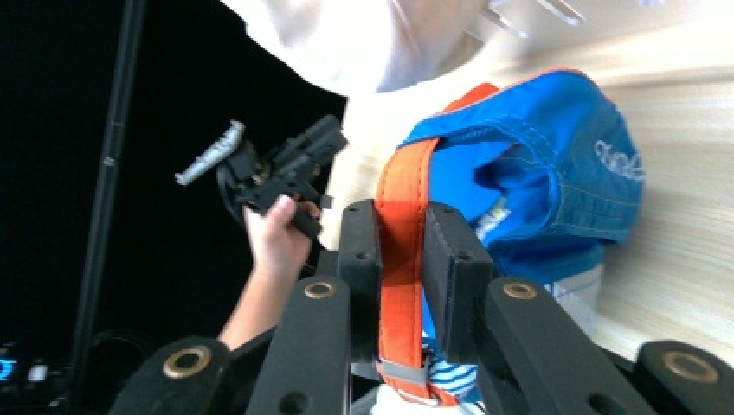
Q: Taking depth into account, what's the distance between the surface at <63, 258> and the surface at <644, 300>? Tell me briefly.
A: Just about 132.2cm.
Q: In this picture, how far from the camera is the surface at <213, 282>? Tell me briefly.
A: About 125.1cm.
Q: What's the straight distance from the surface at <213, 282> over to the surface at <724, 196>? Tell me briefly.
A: Approximately 130.1cm.
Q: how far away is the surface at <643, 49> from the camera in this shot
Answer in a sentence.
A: That's 20.0cm.
